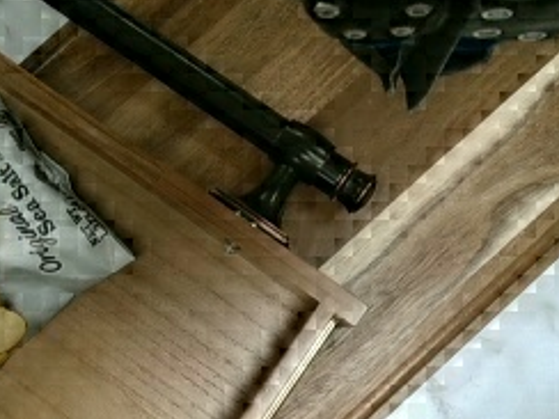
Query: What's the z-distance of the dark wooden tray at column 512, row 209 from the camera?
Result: 43.4 cm.
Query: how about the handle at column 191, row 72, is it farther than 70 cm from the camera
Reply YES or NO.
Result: NO.
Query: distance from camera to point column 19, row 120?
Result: 41.0 cm.
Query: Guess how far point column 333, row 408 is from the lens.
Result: 41.7 cm.
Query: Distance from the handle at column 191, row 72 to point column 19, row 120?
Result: 11.1 cm.
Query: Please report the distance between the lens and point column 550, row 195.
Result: 43.5 cm.
